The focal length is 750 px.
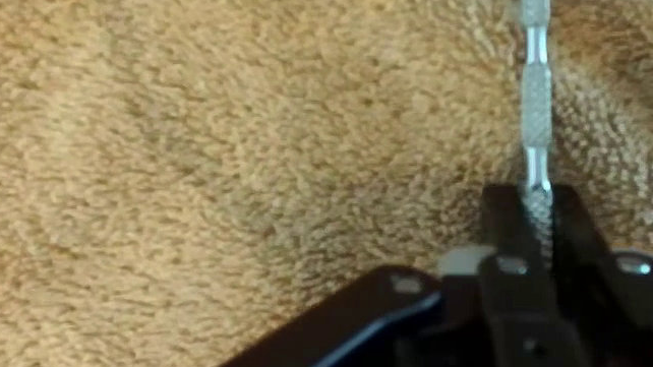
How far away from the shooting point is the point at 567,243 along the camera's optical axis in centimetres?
14.0

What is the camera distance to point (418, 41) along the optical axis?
0.164 m

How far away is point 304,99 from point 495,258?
0.060m

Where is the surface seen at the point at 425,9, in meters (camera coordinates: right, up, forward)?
(0.022, 0.039, 0.163)

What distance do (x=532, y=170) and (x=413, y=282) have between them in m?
0.057

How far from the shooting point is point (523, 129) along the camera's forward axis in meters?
0.163

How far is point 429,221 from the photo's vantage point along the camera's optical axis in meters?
0.169

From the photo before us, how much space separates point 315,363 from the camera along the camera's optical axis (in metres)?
0.101

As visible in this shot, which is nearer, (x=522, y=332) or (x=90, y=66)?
(x=522, y=332)

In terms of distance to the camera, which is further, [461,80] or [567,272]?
[461,80]

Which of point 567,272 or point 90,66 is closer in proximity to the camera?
point 567,272

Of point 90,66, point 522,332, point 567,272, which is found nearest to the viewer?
point 522,332

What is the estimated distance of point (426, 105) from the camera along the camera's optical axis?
0.166 meters

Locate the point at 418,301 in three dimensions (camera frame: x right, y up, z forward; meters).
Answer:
(0.014, -0.018, 0.115)

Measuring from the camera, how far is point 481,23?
163mm

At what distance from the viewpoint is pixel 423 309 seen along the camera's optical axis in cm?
11.5

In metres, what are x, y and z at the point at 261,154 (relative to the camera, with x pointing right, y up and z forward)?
(-0.014, 0.007, 0.167)

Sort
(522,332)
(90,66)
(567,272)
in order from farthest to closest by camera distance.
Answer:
1. (90,66)
2. (567,272)
3. (522,332)

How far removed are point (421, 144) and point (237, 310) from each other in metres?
0.055

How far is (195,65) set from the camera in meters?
0.165

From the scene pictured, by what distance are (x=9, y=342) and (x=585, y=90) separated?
5.44 inches

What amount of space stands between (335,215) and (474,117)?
38mm
